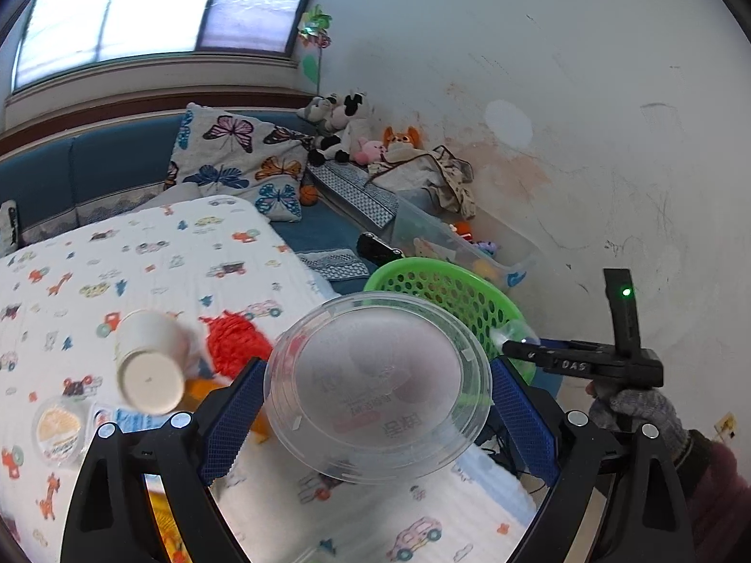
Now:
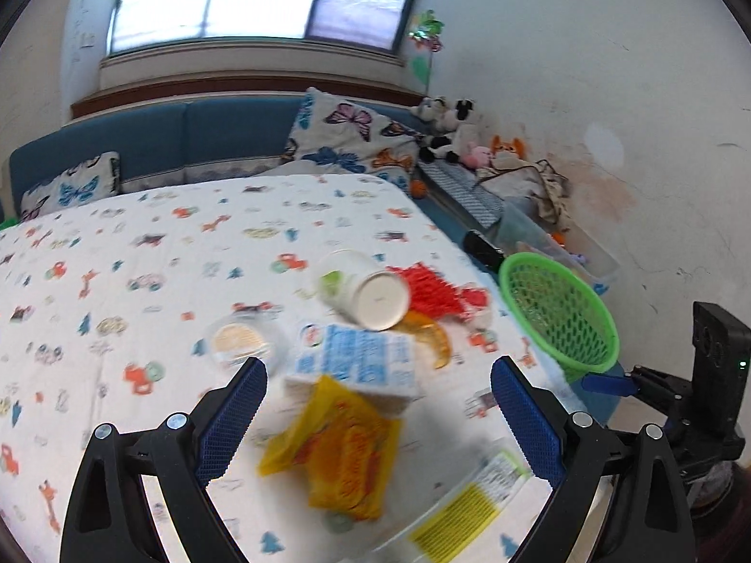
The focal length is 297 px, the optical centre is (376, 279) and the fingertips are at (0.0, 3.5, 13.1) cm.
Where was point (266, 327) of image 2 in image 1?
[85, 406]
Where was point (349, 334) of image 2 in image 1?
[134, 420]
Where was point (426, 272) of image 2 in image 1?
[234, 323]
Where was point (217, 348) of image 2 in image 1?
[41, 437]
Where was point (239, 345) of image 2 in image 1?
[59, 430]
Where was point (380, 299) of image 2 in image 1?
[149, 379]
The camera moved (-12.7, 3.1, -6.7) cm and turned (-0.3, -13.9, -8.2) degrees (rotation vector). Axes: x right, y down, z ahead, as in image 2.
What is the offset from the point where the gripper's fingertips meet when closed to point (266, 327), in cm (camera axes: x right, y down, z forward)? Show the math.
In image 1: (85, 406)
Lens distortion: too large to triangulate
Depth by eye: about 28.4 cm
Right of the camera: about -11.2 cm
Down from the camera: about 4.9 cm
From the fingertips = (right, down, depth) - fingertips = (-11.2, 4.9, 28.4) - (0.0, 3.5, 13.1) = (-11.2, 1.4, 15.3) cm
Between the fingers? no
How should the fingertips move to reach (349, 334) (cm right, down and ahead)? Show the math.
In image 1: (134, 420)
Lens distortion: too large to triangulate
Depth by eye: about 25.1 cm
Right of the camera = (x - centre x) * depth / focal length = (349 - 376) * 25.1 / 297 = -2.3 cm
Down from the camera = (y - centre y) * depth / focal length = (334 - 279) * 25.1 / 297 = 4.6 cm
From the fingertips = (right, down, depth) - fingertips = (-2.3, 4.6, 25.1) - (0.0, 3.5, 13.1) = (-2.3, 1.1, 12.0) cm
Between the fingers? no
